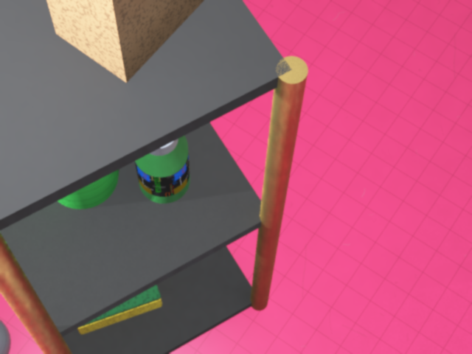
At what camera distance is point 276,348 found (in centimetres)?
101.9

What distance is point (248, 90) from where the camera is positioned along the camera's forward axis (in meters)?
0.575

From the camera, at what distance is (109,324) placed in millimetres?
1008

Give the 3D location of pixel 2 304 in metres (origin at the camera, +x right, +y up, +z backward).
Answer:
(-0.258, -0.141, -1.033)

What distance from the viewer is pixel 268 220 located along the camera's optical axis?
0.789m

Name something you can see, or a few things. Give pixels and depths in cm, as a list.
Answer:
- bottle [165,172]: 74.9 cm

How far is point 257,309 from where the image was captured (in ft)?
3.383

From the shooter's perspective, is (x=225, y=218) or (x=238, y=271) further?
(x=238, y=271)

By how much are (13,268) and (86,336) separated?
439 mm

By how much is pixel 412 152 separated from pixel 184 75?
594 millimetres

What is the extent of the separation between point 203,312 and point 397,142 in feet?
1.031

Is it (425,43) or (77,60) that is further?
(425,43)

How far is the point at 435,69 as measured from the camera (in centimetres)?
116.7

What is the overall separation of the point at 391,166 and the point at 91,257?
0.455 m

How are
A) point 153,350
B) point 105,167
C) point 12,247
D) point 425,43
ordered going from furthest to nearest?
point 425,43 > point 153,350 > point 12,247 > point 105,167

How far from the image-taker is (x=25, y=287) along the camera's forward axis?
0.620 metres

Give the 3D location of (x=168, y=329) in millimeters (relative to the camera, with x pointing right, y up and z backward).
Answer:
(-73, -165, -1012)

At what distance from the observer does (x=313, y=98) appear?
114.7cm
